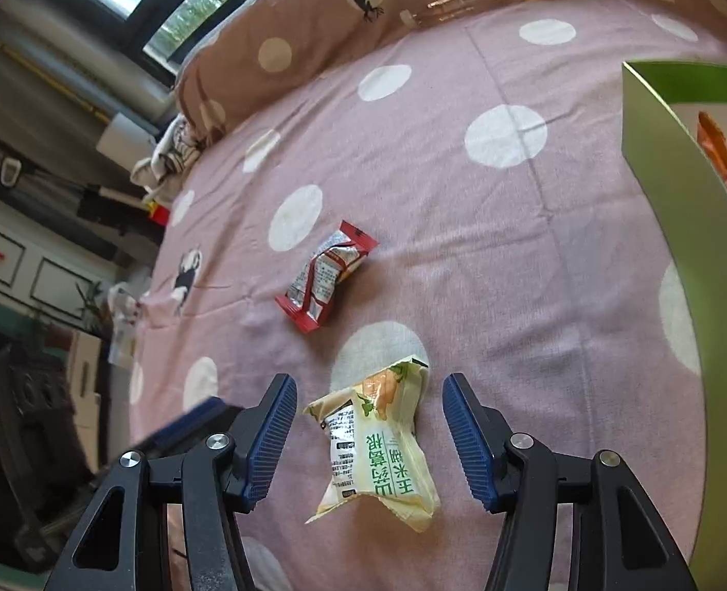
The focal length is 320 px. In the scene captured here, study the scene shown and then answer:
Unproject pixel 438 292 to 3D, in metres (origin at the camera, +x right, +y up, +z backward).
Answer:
(0.044, 0.002, -0.183)

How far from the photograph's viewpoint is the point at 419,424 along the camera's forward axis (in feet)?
0.52

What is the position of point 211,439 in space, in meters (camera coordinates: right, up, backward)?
(-0.043, -0.040, -0.075)

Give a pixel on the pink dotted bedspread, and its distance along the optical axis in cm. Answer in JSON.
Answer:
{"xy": [476, 233], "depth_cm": 18.2}

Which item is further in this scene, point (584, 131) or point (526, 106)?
point (526, 106)

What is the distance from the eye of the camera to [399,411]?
0.483 ft

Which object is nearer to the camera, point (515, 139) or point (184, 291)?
point (515, 139)

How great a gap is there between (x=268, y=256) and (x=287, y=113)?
25.3cm

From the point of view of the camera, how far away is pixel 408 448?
13.3cm

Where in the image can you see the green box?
(703, 233)

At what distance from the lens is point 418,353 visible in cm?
17.5

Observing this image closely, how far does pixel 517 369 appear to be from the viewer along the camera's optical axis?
141 millimetres

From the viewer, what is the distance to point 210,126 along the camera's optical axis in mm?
541

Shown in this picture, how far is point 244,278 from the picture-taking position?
11.76 inches

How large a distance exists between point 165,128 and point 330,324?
73.3 cm

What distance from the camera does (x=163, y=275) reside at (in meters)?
0.42

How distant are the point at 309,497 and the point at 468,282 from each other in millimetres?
165

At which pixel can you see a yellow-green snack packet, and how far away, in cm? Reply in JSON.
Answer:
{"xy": [377, 444], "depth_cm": 13.0}

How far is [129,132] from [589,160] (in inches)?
49.34

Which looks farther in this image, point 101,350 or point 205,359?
point 101,350
